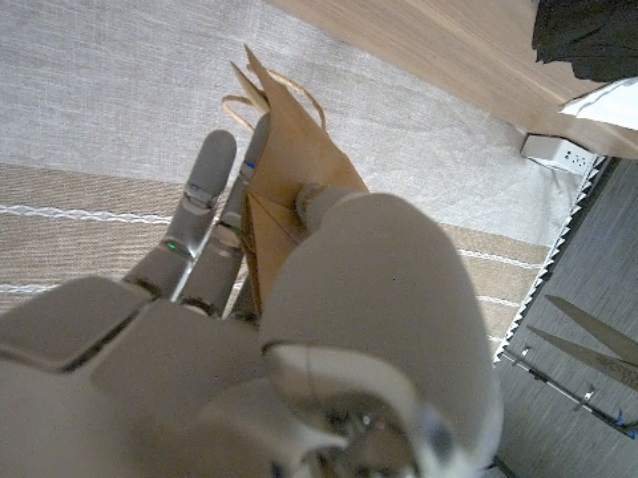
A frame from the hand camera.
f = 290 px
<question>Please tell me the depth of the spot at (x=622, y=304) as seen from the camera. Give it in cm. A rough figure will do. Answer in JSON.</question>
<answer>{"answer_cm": 159}</answer>
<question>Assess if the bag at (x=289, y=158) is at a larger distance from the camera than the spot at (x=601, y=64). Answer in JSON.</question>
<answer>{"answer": false}</answer>
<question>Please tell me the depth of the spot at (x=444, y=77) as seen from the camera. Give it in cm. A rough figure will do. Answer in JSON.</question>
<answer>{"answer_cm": 50}</answer>
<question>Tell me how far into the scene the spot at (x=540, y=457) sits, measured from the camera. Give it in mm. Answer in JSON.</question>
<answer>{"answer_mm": 1824}</answer>
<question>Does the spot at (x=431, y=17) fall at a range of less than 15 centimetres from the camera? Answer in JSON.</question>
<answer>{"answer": false}</answer>
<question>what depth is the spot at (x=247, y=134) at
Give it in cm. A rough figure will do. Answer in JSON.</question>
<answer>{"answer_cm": 44}</answer>
